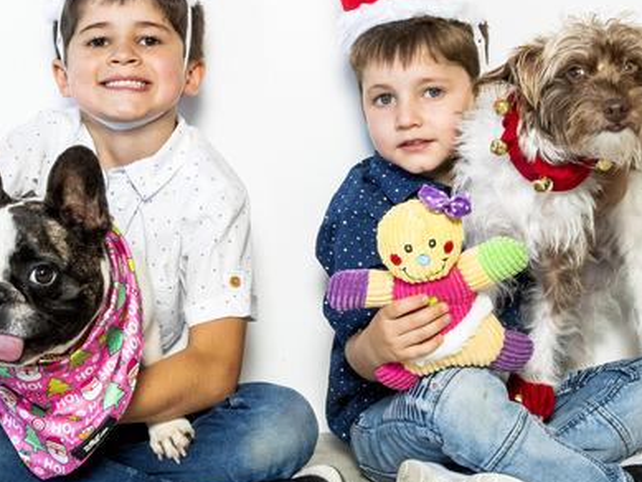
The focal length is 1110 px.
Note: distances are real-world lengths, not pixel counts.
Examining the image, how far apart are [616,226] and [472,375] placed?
49cm

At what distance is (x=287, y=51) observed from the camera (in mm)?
2643

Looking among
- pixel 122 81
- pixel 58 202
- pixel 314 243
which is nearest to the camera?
pixel 58 202

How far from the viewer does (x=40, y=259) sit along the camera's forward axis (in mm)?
1820

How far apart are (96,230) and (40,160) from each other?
56cm

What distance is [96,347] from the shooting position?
1946mm

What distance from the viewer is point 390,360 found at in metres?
2.14

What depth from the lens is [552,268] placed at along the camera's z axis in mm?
2257

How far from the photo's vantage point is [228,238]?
7.60 feet

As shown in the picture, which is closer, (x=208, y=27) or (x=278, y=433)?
(x=278, y=433)

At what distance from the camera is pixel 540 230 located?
2.20 m

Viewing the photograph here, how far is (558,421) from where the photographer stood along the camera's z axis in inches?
91.2

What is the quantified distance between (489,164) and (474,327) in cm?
33

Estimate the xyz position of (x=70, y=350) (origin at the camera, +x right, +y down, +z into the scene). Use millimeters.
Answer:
(-434, 190, 1912)

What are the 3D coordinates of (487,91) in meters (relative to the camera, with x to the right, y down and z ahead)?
(0.34, -0.31, 2.27)

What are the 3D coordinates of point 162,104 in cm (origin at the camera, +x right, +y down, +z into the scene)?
(-34, -29, 235)

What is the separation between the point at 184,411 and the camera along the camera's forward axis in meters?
2.17

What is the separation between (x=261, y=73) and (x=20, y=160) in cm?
62

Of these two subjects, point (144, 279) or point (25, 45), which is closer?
point (144, 279)

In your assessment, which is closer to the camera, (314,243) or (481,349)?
(481,349)

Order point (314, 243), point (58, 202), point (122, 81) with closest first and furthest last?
point (58, 202)
point (122, 81)
point (314, 243)

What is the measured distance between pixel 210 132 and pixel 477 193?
0.74 metres

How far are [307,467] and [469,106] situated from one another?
818 millimetres
